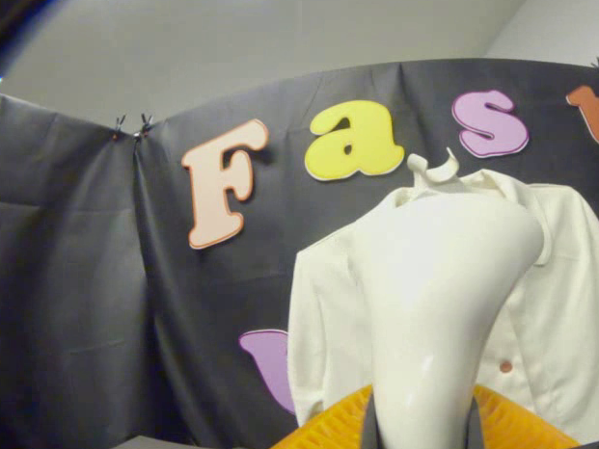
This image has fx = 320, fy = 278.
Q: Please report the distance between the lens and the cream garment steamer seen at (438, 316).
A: 10 cm
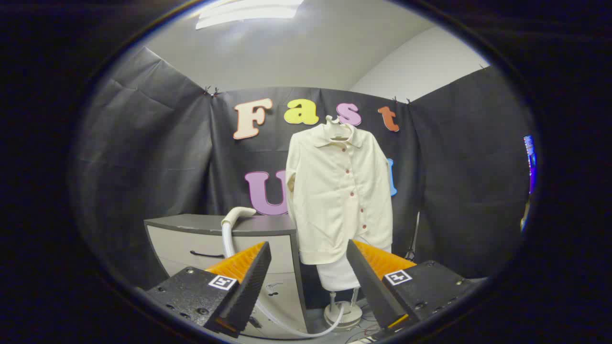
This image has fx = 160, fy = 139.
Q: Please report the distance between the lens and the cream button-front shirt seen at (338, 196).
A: 62 cm
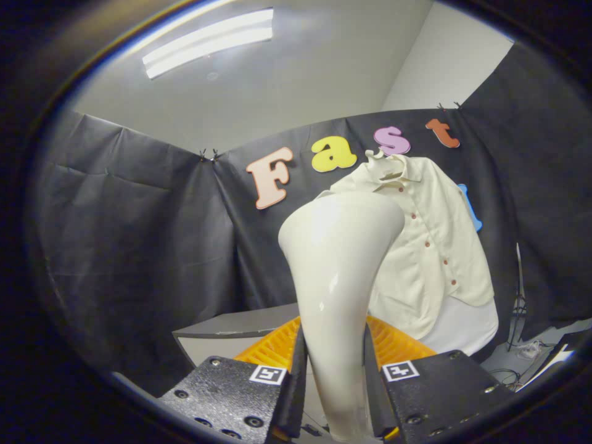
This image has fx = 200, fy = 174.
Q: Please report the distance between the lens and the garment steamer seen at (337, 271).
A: 11 cm
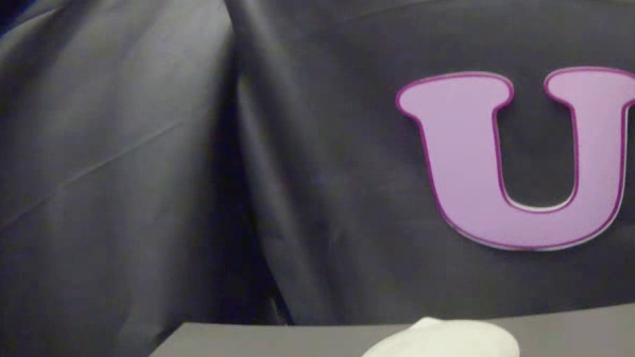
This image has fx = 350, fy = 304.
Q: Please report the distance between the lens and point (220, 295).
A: 57 cm
